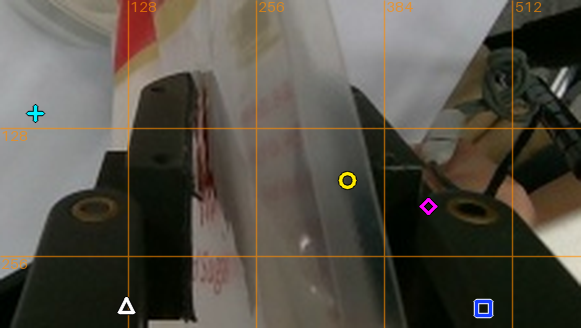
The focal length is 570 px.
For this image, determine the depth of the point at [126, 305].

0.060 m.

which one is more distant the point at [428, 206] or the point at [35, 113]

The point at [35, 113].

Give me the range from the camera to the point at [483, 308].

0.066 m.

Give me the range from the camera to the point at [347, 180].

0.081 m.

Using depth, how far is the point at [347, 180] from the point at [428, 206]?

0.011 m.

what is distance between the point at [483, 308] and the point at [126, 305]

0.038 m.

